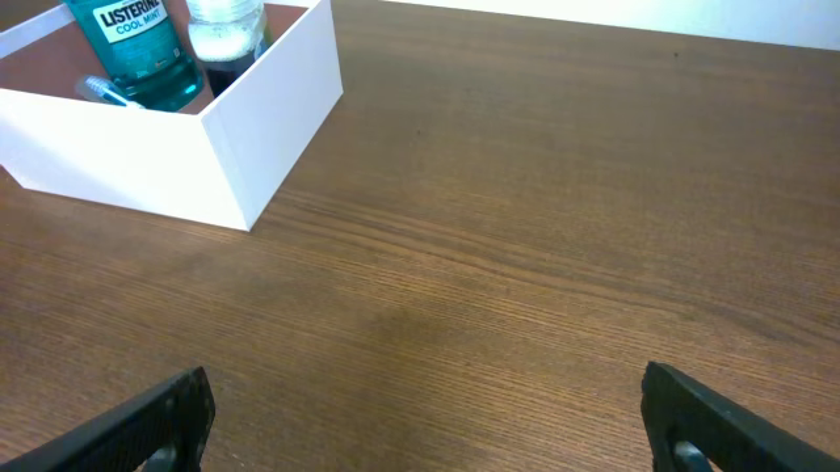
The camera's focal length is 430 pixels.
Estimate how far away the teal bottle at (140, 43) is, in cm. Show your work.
Actual size ≈ 6.3 cm
Opposite edges: (104, 65), (170, 25)
Size in the image = √((170 − 104)² + (65 − 25)²) = 77 px
Distance = focal length × actual size / size in the image = 430 × 6.3 / 77 = 35.2 cm
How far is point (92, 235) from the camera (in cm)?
29.6
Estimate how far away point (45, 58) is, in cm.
32.2
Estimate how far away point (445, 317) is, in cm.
24.9
